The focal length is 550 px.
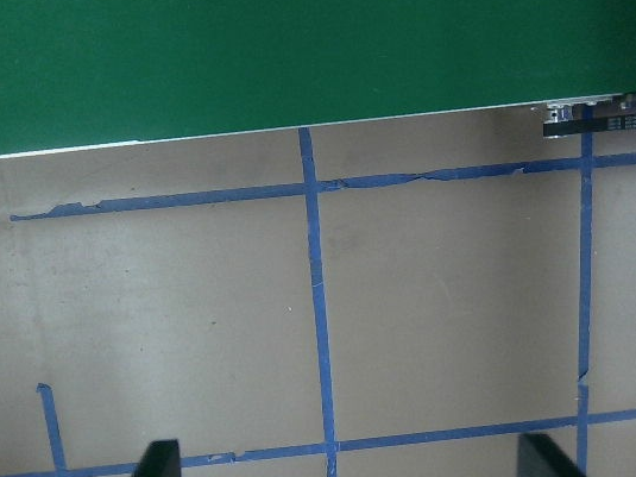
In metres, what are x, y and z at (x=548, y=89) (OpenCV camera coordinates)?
(0.161, -0.104, 0.391)

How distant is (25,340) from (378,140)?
346 millimetres

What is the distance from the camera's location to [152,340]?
0.477m

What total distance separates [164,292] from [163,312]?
1.8 cm

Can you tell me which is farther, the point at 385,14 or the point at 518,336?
the point at 518,336

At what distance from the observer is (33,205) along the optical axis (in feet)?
1.474

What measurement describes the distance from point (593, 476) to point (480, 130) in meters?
0.350

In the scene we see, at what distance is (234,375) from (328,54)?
0.924 ft

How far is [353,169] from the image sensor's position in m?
0.465

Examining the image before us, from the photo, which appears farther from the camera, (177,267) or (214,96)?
(177,267)

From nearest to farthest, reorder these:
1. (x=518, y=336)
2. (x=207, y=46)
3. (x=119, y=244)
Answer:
1. (x=207, y=46)
2. (x=119, y=244)
3. (x=518, y=336)

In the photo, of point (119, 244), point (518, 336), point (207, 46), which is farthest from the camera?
point (518, 336)

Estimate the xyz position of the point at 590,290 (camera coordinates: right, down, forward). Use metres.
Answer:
(0.243, 0.047, 0.498)

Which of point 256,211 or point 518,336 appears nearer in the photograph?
point 256,211

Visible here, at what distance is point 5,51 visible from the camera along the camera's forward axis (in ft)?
1.192

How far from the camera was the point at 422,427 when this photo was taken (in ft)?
1.670

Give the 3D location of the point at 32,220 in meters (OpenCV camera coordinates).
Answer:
(-0.236, -0.015, 0.451)

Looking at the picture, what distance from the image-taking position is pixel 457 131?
18.32 inches

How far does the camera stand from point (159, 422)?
49.0cm

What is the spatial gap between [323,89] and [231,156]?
0.365 feet

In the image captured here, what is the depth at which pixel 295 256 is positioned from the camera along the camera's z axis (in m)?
0.473

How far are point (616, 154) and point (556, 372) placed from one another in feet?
0.659

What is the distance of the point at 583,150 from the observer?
0.476 m
